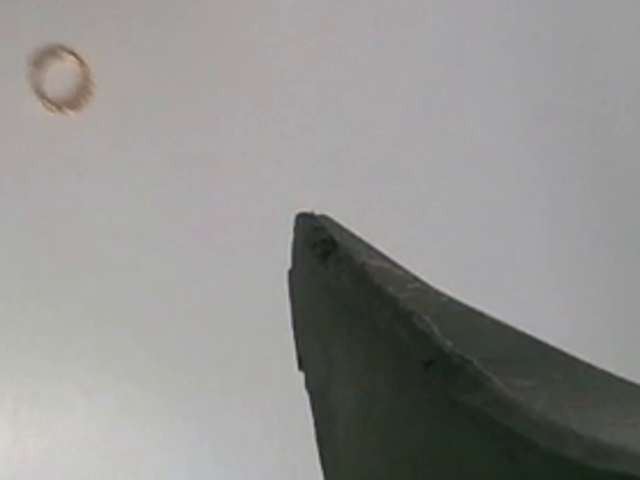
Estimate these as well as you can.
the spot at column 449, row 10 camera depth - 43 cm
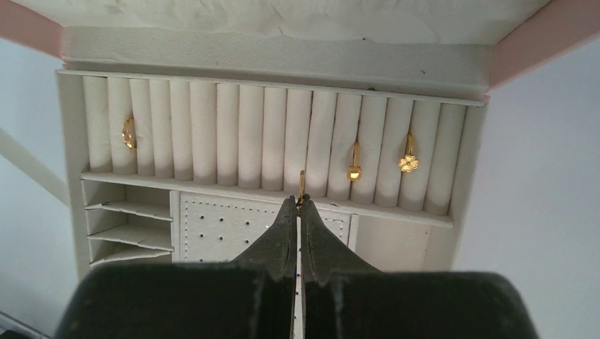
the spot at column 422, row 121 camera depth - 15 cm
